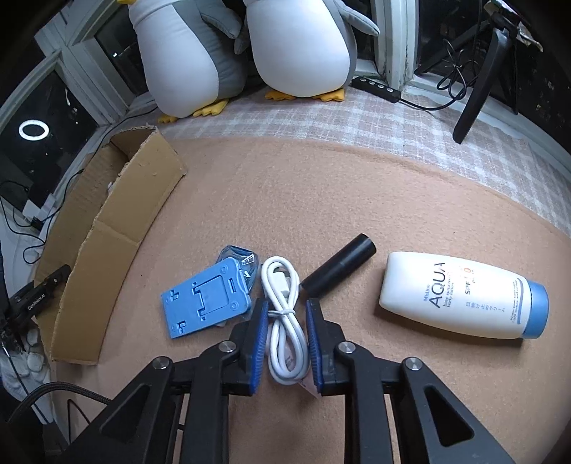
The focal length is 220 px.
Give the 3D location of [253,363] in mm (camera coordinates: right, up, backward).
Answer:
(-12, -43, -73)

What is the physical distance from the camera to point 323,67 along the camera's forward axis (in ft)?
0.58

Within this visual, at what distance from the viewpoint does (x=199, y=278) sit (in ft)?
0.46

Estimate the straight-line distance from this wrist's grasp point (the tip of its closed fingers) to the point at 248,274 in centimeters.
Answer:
3.3

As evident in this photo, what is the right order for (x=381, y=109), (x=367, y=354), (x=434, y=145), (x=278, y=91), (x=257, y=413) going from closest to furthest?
(x=367, y=354)
(x=257, y=413)
(x=434, y=145)
(x=381, y=109)
(x=278, y=91)

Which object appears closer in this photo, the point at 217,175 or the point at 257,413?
the point at 257,413

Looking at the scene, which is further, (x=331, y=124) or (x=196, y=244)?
(x=331, y=124)

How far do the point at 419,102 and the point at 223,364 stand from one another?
0.32 meters

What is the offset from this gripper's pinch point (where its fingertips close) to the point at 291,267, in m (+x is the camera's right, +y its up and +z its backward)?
(0.002, 0.025, -0.008)

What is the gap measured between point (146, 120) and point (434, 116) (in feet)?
1.72

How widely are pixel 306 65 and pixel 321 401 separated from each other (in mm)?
296

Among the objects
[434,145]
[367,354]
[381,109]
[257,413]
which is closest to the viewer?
[367,354]

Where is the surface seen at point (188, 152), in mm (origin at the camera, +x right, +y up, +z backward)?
(-120, 117, -234)

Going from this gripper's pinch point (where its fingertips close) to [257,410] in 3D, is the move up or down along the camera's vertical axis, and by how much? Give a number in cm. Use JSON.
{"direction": "down", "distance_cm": 7.0}

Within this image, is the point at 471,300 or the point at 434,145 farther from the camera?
the point at 434,145

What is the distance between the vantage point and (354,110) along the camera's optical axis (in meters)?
0.21

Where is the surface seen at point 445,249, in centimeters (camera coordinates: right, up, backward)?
(11.5, -0.1, -13.0)

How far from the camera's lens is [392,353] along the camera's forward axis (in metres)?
0.11

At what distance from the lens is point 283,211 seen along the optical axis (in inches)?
6.68

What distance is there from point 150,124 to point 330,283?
450 mm

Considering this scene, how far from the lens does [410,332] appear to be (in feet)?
0.38

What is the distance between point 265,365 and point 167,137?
335 millimetres

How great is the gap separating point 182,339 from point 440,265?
185 mm

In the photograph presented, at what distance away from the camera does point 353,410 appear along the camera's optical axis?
4.9cm

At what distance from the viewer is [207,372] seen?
0.06 meters

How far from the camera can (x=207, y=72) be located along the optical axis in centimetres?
20.9

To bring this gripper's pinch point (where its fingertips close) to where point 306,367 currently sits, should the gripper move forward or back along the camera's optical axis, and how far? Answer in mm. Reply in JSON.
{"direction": "back", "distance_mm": 32}
